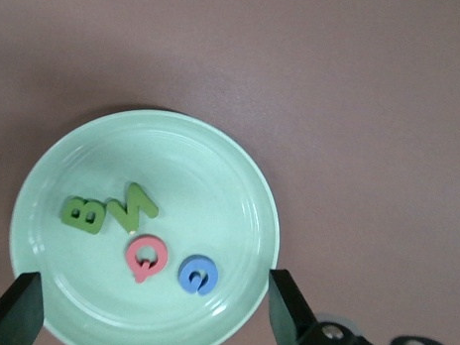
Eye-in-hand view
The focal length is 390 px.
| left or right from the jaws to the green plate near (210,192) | right |
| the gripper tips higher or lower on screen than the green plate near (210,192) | lower |
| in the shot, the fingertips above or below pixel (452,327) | above |
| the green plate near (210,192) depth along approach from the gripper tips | 5.3 in |
